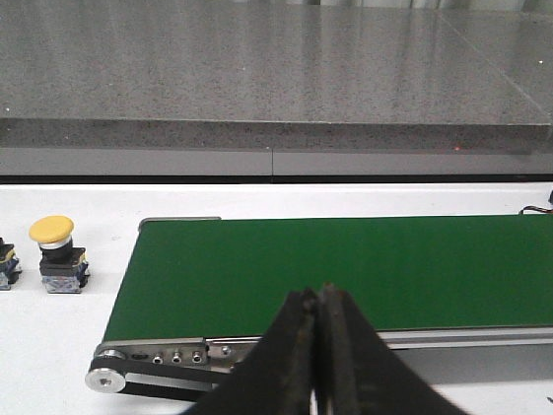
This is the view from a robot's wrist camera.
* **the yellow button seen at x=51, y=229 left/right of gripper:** left
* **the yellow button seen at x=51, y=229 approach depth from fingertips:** 33.3 cm
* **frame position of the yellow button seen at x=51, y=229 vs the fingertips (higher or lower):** higher
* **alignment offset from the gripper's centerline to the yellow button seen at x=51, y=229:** left 24.4 cm, down 10.3 cm
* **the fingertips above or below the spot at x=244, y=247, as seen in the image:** below
